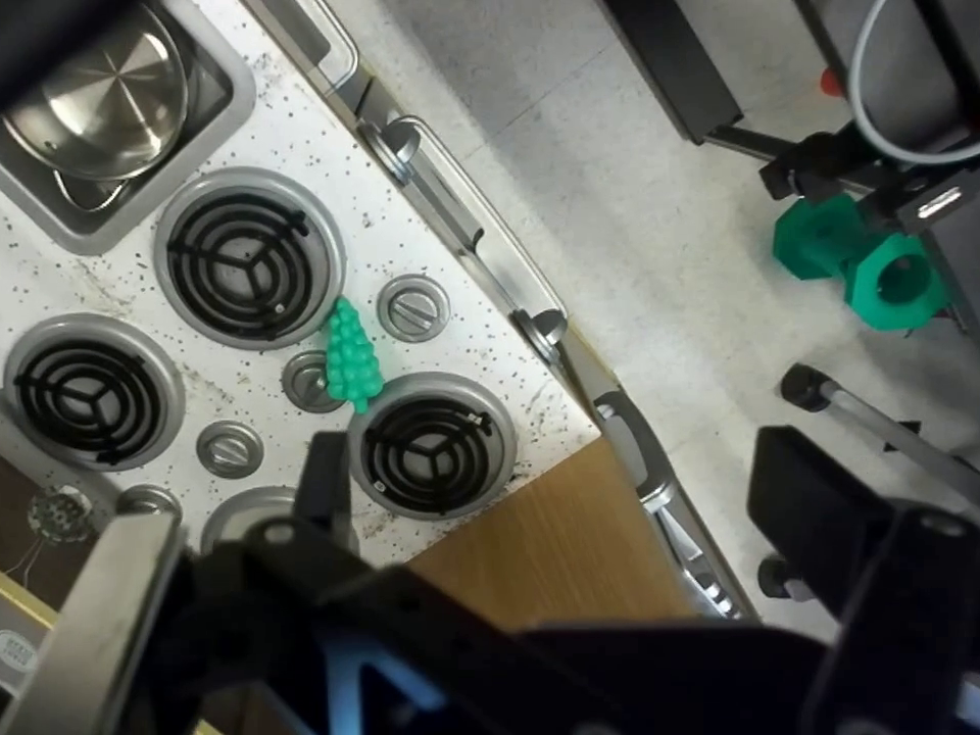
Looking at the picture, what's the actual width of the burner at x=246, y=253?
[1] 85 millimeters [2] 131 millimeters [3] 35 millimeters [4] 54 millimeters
2
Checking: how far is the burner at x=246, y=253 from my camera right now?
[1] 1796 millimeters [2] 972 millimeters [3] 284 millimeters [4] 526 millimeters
4
